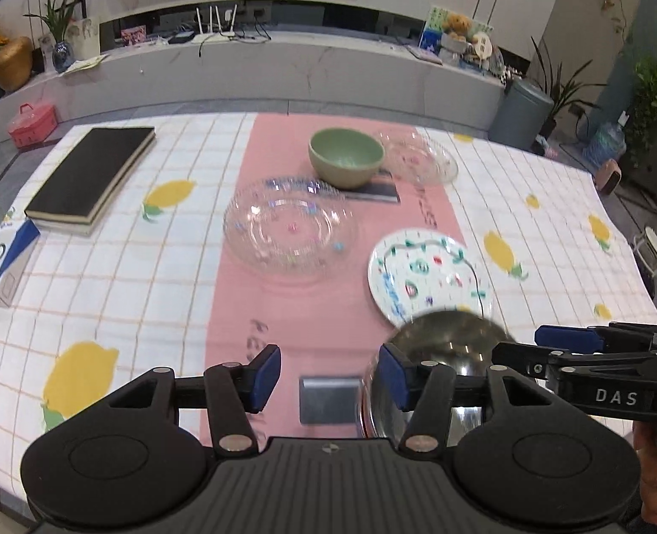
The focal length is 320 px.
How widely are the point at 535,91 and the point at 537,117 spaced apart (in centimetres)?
13.8

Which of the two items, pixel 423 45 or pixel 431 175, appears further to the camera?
pixel 423 45

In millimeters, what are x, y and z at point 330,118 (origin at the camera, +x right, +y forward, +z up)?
(3, 538, 273)

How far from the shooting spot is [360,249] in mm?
359

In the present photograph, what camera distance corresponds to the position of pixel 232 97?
4.426ft

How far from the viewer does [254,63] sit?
1.22 m

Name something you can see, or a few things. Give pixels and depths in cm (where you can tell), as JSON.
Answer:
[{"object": "shiny steel bowl", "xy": [447, 340]}, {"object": "clear glass plate", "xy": [290, 229]}, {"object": "green bowl", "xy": [347, 155], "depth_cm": 42.7}, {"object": "grey square", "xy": [328, 399], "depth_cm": 25.8}, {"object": "blue-white box", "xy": [9, 255]}, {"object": "dark mat", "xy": [379, 191], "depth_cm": 42.3}]

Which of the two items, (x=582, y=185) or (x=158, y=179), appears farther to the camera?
(x=582, y=185)

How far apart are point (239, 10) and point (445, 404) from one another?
1.75 metres

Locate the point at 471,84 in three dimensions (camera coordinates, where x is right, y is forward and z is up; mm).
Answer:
(731, 1315, 943)

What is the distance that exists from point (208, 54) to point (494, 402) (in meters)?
1.60

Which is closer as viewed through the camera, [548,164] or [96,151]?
[96,151]

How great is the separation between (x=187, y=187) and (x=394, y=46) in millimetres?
1514

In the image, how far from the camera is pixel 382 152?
0.40 m

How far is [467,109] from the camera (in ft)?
4.71

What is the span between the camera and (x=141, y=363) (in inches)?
9.75

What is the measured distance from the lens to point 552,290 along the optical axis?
37.1 cm

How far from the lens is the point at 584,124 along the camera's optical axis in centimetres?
162.0
